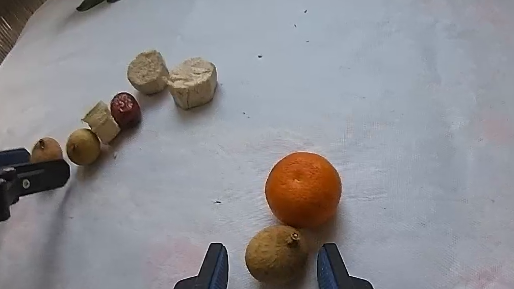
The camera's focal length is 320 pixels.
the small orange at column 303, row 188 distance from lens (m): 0.120
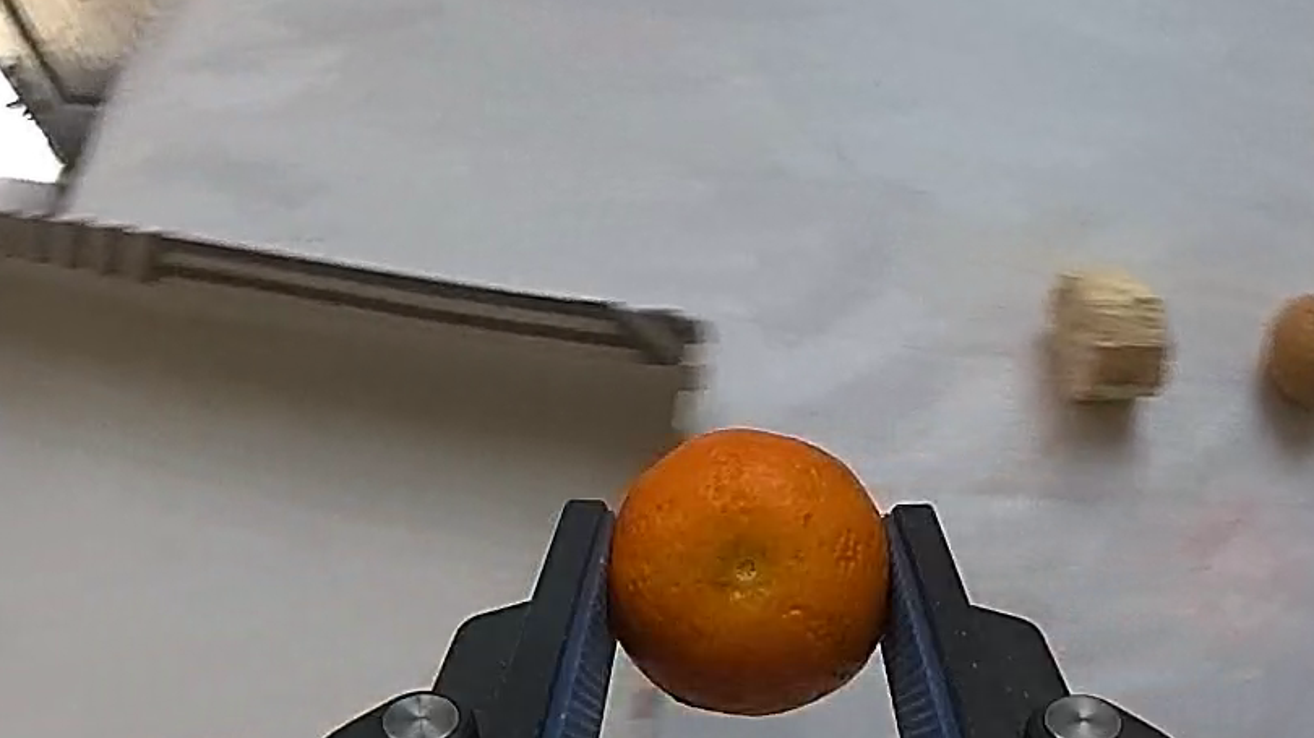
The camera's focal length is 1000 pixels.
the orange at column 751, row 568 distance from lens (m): 0.107
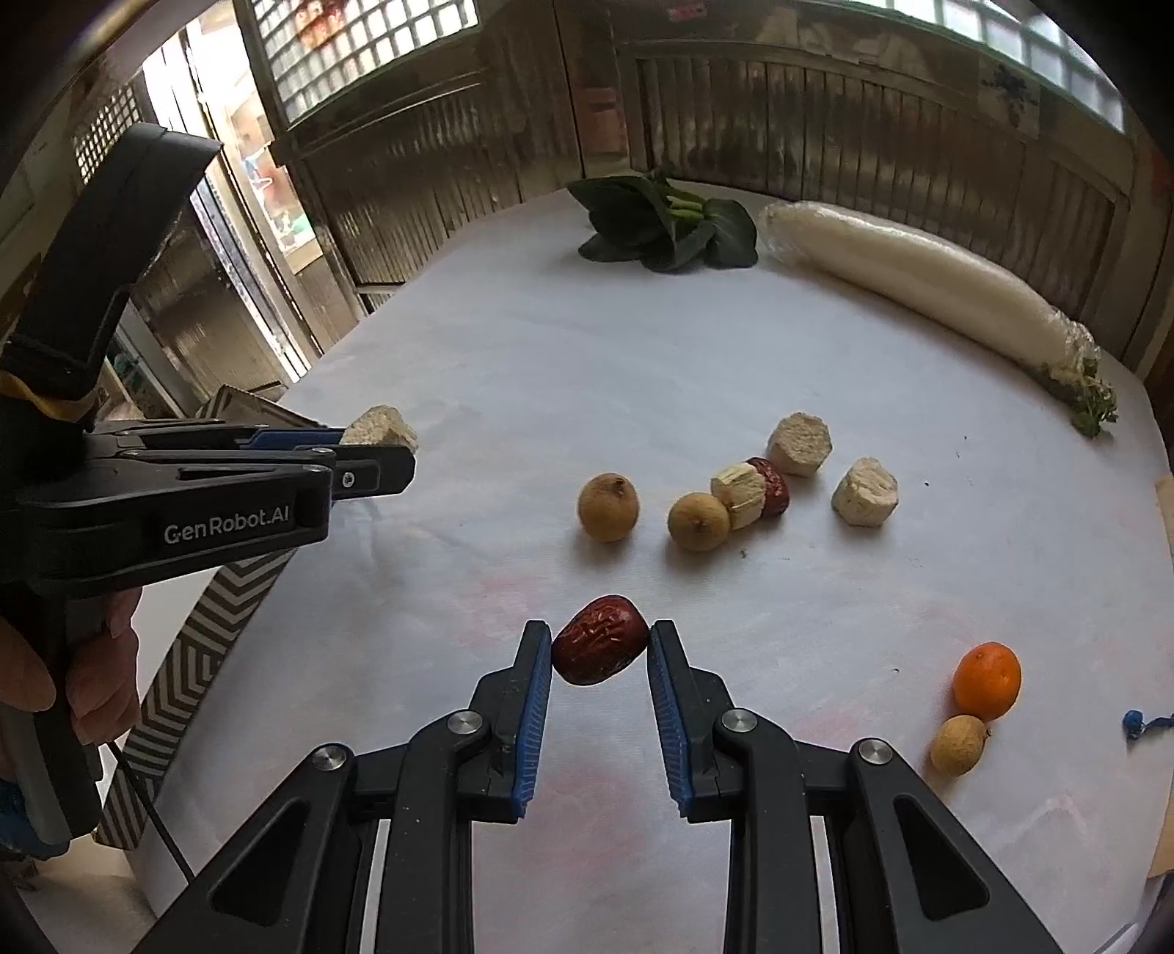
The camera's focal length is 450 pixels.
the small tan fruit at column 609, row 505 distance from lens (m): 0.182
